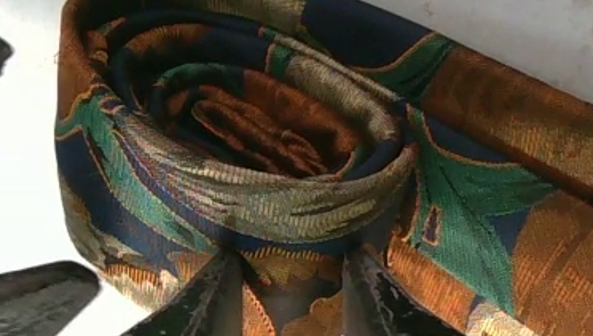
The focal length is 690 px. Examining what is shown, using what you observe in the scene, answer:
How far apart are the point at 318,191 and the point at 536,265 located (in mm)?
51

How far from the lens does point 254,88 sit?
156mm

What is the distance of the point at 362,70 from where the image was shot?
151 mm

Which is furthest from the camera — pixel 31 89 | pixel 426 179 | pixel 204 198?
pixel 31 89

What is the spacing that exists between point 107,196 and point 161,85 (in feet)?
0.087

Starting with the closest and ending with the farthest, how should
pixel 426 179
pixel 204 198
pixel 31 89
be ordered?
pixel 204 198 → pixel 426 179 → pixel 31 89

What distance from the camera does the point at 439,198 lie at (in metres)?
0.149

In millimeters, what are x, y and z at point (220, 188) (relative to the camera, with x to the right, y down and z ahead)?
(-14, 4, 125)

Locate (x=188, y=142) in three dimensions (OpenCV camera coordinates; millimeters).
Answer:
(-23, -5, 148)

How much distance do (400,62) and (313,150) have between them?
2.7cm

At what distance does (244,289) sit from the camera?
5.46 inches

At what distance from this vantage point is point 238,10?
0.161 meters

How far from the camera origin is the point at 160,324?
0.327ft

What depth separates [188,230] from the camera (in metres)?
0.134

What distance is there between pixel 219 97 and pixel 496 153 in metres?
0.062

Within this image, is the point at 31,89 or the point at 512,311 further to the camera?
the point at 31,89

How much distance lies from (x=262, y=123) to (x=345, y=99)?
2.0 centimetres

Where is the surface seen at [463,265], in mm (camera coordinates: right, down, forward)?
(37, 22, 154)

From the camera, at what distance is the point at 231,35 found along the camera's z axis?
0.156 meters

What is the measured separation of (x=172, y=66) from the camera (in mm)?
155

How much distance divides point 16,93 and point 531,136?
18.6cm

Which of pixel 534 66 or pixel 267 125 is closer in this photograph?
pixel 534 66
